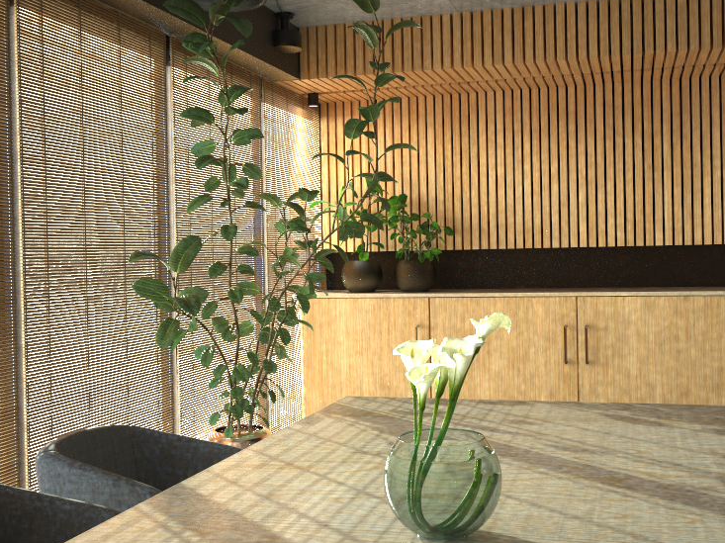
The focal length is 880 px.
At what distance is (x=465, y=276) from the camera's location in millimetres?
8201

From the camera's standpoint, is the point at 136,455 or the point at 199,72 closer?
the point at 136,455

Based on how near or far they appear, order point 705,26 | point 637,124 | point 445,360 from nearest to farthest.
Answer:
point 445,360 < point 705,26 < point 637,124

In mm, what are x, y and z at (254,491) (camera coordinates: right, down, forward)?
(-319, 652, 2626)

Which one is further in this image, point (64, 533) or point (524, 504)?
point (64, 533)

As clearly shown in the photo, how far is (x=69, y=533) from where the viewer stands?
281 cm

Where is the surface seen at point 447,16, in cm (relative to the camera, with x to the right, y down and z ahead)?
(67, -200, 684)

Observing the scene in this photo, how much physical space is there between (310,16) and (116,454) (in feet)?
14.0

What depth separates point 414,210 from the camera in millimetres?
8121

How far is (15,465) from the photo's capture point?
4.26 meters

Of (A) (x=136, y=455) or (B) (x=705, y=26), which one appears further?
(B) (x=705, y=26)

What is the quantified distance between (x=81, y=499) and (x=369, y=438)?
3.45ft

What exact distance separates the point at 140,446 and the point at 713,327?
15.8 ft

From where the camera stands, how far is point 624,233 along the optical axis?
25.5 feet

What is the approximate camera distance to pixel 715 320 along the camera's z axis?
6.80 meters

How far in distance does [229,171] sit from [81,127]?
1.06 meters

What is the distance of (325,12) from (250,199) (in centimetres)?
156

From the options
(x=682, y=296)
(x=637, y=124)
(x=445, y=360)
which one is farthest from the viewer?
(x=637, y=124)

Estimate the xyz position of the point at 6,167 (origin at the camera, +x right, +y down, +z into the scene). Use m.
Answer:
(-1.69, -0.49, 4.23)

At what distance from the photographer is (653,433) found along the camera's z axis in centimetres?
326

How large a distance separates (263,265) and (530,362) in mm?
2338

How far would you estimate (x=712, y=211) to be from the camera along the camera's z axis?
754 centimetres

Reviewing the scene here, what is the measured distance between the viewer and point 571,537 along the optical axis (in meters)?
2.12
